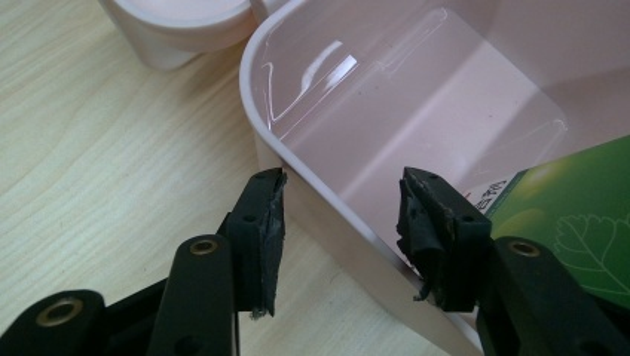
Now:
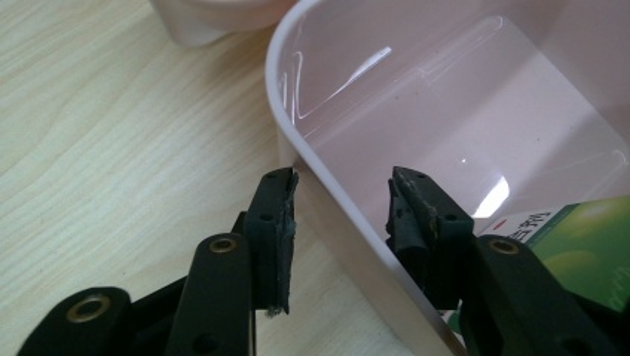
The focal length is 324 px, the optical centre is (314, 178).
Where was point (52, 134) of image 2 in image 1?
[66, 140]
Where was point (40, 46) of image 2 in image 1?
[49, 56]
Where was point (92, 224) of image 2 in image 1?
[111, 225]
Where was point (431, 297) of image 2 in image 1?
on the gripper
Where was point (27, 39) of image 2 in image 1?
[35, 49]
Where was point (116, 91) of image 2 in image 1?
[126, 97]
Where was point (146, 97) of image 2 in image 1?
[156, 101]
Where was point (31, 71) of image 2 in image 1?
[42, 81]
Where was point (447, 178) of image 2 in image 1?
[439, 167]
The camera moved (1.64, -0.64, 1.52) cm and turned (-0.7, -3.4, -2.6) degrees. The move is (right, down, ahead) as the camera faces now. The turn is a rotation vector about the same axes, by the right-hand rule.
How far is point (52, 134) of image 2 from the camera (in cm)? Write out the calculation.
Same point in image 1: (66, 140)
Lens distortion: small
Without the rotation = (66, 140) rotated by (0.7, 3.4, 2.6) degrees = (97, 127)
Shift in x = 97 - 52 = 45 px
Pixels from centre = 97 - 314 = -217 px
Depth = (focal length * move right - pixels from centre * move ahead) / shift = (324 * 1.64 - (-217) * 1.52) / 45 = (531.36 - (-329.84)) / 45 = 861.2 / 45 = 19.1 cm
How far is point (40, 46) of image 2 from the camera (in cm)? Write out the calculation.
Same point in image 1: (49, 56)
Lens distortion: small
Without the rotation = (49, 56) rotated by (0.7, 3.4, 2.6) degrees = (84, 46)
Shift in x = 84 - 40 = 44 px
Pixels from centre = 84 - 314 = -230 px
Depth = (focal length * move right - pixels from centre * move ahead) / shift = (324 * 1.64 - (-230) * 1.52) / 44 = (531.36 - (-349.6)) / 44 = 880.96 / 44 = 20.0 cm
